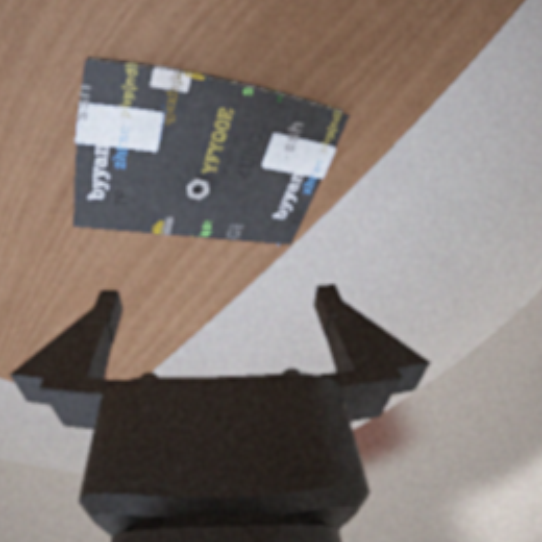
Q1. Determine the vertical component, in the gripper camera image, of the spot at (x=151, y=5)'s offset from the gripper's pointing line. Reply in plain English.
A1. Moving 12.6 cm up aligns it.

Q2. Determine the vertical component, in the gripper camera image, of the book seen at (x=203, y=138)'s offset from the gripper's pointing line. Reply in plain English.
A2. Moving 2.4 cm up aligns it.

Q3. Determine the vertical component, in the gripper camera image, of the spot at (x=157, y=67)'s offset from the gripper's pointing line. Reply in plain English.
A3. Moving 8.0 cm up aligns it.

Q4. Would you say the nut seen at (x=196, y=192) is left or right of the gripper? Reply in plain English.
A4. Left for the nut seen at (x=196, y=192).

Q5. How far in front of the end effector tip, along its axis, is the nut seen at (x=196, y=192)? Reply in plain English.
A5. Close to 16.2 cm.

Q6. Is the gripper to the left of the spot at (x=151, y=5) in the image? Write 1 for yes and 0 for no.
A6. 0

Q7. How far must I translate sideways so my jaws align with the book seen at (x=203, y=138)? Reply in plain English.
A7. 0.8 cm left to line up with the book seen at (x=203, y=138).

